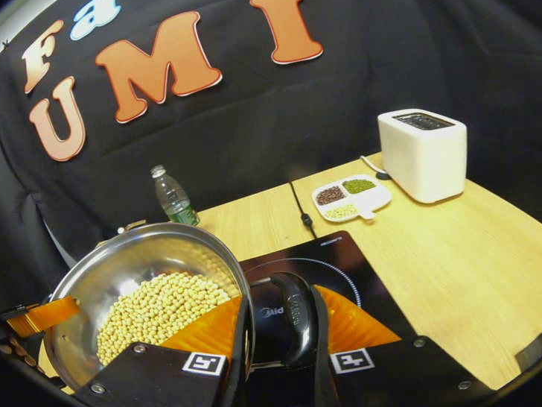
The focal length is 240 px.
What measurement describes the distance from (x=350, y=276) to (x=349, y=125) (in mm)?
529

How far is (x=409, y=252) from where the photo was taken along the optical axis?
316 mm

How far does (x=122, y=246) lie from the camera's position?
241 mm

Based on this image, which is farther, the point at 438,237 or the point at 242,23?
the point at 242,23

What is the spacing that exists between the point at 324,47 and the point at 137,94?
55.2 centimetres

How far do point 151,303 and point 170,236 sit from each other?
0.089 metres

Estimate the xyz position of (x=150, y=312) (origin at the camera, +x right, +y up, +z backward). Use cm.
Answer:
(-12.4, -13.1, -19.8)

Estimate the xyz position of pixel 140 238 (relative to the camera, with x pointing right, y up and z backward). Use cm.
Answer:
(-15.1, -4.8, -24.2)

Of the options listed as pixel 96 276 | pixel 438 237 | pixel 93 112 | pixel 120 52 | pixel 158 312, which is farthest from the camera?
pixel 93 112

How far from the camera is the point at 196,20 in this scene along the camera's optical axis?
433 millimetres

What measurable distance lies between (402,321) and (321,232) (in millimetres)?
255

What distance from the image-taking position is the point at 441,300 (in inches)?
8.79

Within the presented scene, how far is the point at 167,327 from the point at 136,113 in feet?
2.068

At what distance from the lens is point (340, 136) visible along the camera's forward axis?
0.652 m

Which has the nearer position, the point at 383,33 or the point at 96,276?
the point at 96,276

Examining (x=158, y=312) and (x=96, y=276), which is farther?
(x=96, y=276)

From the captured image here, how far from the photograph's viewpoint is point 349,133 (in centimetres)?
64.8

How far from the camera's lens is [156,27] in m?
0.424

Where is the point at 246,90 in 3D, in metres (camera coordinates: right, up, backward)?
(-0.068, 0.339, -0.562)

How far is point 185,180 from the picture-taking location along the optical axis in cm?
67.5

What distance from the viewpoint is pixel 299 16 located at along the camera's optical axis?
456 mm

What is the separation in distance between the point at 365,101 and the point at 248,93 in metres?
0.347

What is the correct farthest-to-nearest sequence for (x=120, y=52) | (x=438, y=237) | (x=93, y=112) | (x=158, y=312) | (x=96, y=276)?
1. (x=93, y=112)
2. (x=120, y=52)
3. (x=438, y=237)
4. (x=96, y=276)
5. (x=158, y=312)
